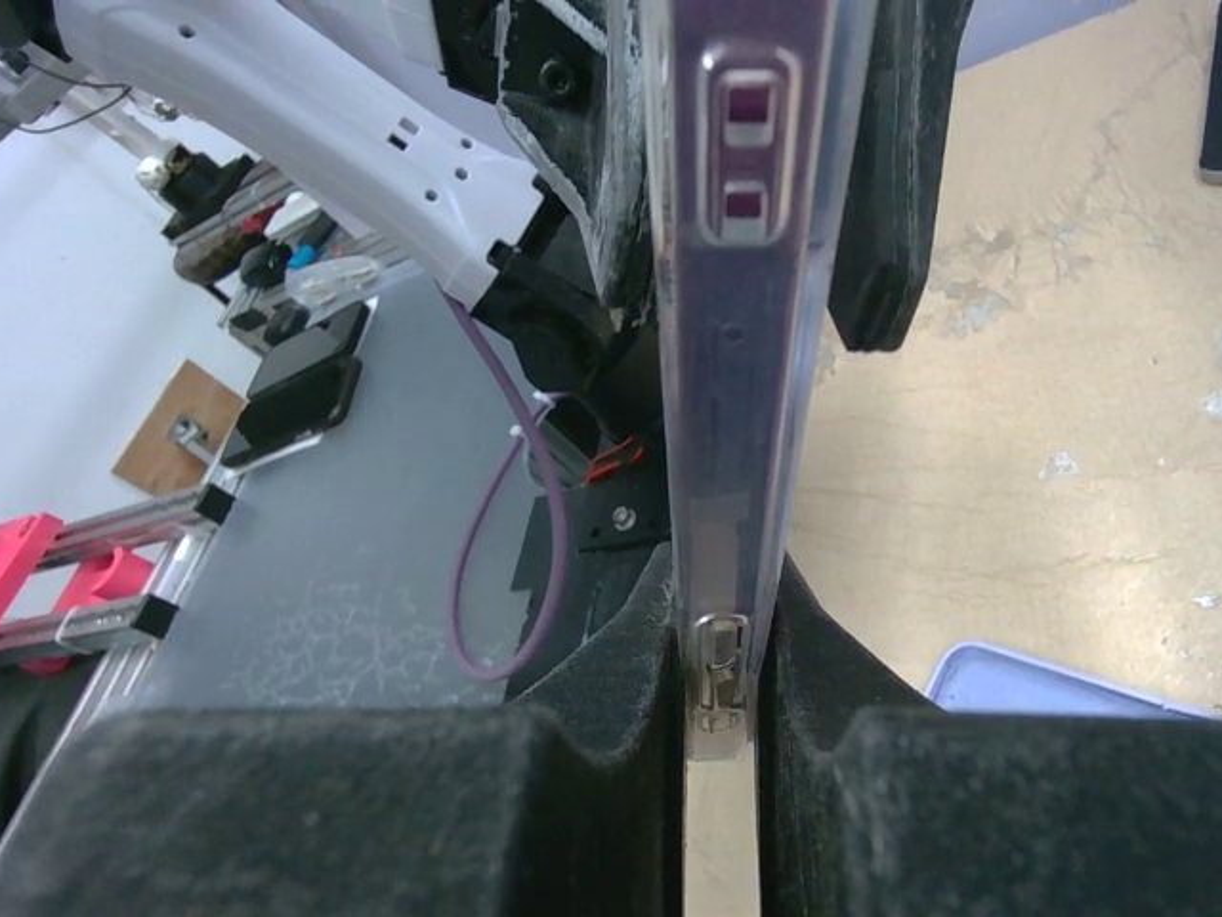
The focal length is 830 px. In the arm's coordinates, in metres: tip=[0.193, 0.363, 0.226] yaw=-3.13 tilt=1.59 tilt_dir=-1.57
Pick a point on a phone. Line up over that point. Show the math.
Phone: pixel (743, 344)
Going straight down, the gripper lands at: (1015, 851)
Error right in the picture ≈ 0.042 m (as if seen from straight overhead; perspective puts the point's pixel left of the landing spot)
Error up in the picture ≈ -0.037 m (as if seen from straight overhead; perspective puts the point's pixel above the landing spot)
Picture right, in the arm's axes = (cos(yaw), sin(yaw)) = (cos(-3.13), sin(-3.13)) = (-1.000, -0.012)
Picture up, in the arm's axes = (-sin(yaw), cos(yaw)) = (0.012, -1.000)
Move = error right × picture right + error up × picture up = 0.042 × (-1.000, -0.012) + (-0.037) × (0.012, -1.000) = (-0.042, 0.036) m
Target = tip + move = (0.193, 0.363) + (-0.042, 0.036) = (0.151, 0.399) m
Distance to move = √((-0.042)² + 0.036²) = 0.055 m
Lined up before moving (within 0.02 m)? 0.055 ≥ 0.02, so no
